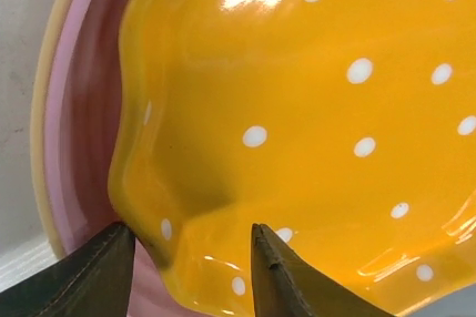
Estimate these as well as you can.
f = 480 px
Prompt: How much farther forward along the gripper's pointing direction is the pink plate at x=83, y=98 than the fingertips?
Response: 1.2 centimeters

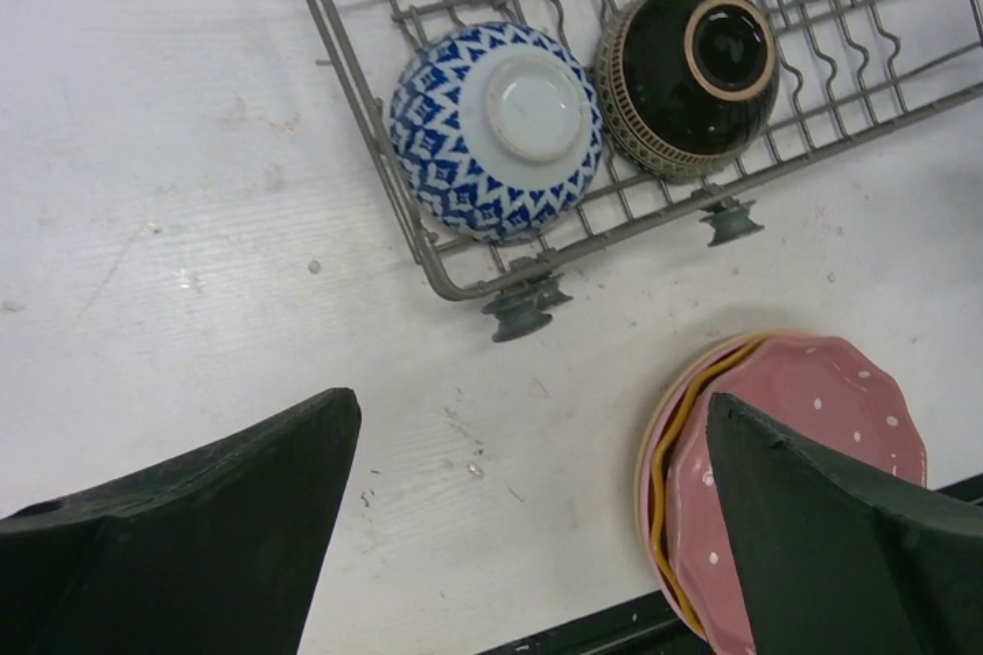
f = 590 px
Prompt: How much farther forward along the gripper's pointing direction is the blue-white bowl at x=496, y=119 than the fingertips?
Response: 16.8 centimeters

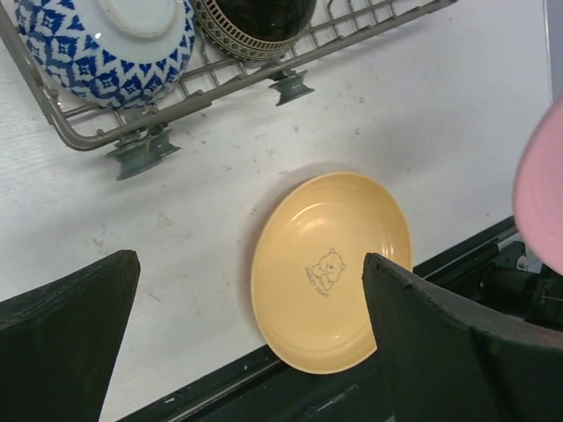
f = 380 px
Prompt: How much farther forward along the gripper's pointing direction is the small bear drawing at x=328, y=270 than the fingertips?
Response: 12.6 centimeters

